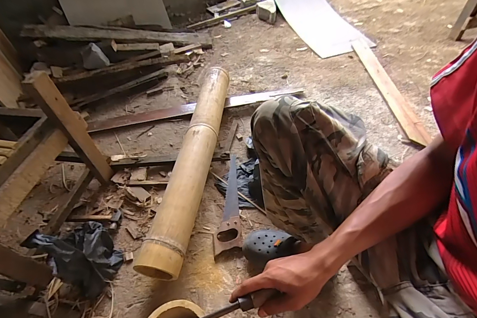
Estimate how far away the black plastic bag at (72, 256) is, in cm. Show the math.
Edges: (33, 232), (101, 294)
Physical size ~ 24.4 cm
Apparent size = sqrt((101 - 33)**2 + (294 - 232)**2) = 92 px
Focal length ~ 250 px
Depth = focal length * physical size / apparent size = 250 * 24.4 / 92 = 66.3 cm
